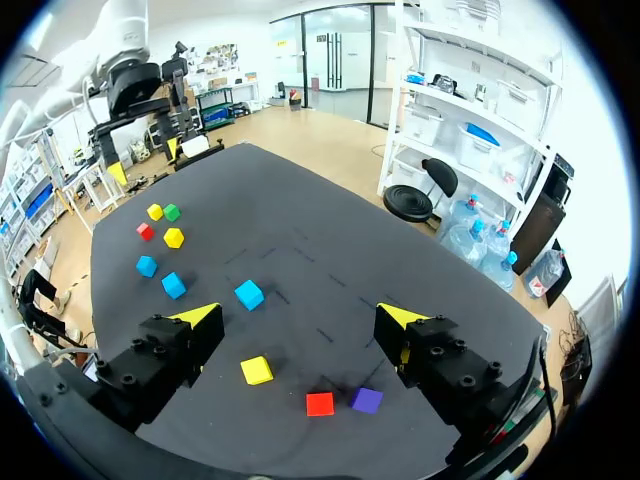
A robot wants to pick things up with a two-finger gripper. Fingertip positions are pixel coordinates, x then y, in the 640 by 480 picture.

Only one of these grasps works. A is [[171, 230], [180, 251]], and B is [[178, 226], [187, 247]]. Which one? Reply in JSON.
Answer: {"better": "A", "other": "slips"}

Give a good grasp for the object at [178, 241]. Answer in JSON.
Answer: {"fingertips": [[162, 245], [189, 238]]}

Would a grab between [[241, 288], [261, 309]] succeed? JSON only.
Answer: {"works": true}

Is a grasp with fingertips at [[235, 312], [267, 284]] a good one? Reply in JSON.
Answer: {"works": true}

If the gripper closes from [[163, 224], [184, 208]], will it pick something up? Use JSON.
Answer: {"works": true}

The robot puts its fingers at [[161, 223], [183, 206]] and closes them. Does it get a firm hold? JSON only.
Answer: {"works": true}

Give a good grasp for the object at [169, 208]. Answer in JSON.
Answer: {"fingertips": [[162, 217], [183, 212]]}

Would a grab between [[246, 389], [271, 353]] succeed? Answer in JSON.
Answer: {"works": true}

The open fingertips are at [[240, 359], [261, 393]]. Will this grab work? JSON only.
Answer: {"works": true}

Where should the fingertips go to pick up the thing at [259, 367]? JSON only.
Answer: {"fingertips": [[241, 377], [278, 366]]}

